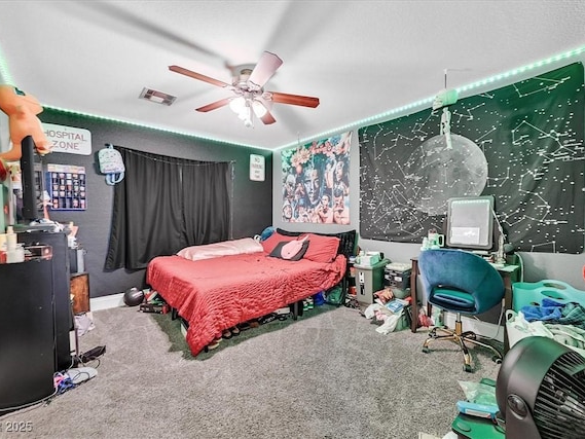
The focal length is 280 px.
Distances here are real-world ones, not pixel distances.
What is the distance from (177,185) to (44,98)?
161cm

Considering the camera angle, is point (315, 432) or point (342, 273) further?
point (342, 273)

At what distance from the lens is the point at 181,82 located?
8.16 feet

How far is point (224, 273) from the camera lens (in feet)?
9.15

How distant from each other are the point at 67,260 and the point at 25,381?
30.6 inches

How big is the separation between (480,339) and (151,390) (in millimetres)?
2639

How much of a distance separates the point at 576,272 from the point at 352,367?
6.11ft

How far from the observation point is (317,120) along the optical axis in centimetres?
348

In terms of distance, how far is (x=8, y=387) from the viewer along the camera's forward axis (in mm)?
1657

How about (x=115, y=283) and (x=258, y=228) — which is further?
(x=258, y=228)

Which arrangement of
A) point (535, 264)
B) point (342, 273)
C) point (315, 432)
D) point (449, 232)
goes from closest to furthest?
point (315, 432) < point (535, 264) < point (449, 232) < point (342, 273)

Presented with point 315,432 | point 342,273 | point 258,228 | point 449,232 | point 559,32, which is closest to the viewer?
point 315,432

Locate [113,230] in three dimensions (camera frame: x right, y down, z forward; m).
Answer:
(-2.27, 0.14, 3.60)

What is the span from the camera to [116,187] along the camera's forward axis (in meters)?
3.61

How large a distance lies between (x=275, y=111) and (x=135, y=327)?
2.72 m

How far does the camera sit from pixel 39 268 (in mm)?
1760

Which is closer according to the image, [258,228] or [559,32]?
[559,32]

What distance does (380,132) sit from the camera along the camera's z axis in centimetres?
330

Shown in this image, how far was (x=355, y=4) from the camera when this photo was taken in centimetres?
154

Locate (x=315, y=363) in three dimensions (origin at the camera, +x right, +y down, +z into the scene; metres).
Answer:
(0.18, 1.10, 2.10)

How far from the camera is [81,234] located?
11.2 feet

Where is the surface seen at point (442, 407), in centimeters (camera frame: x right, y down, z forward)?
(89, 111, 159)

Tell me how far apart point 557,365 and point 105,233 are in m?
4.20
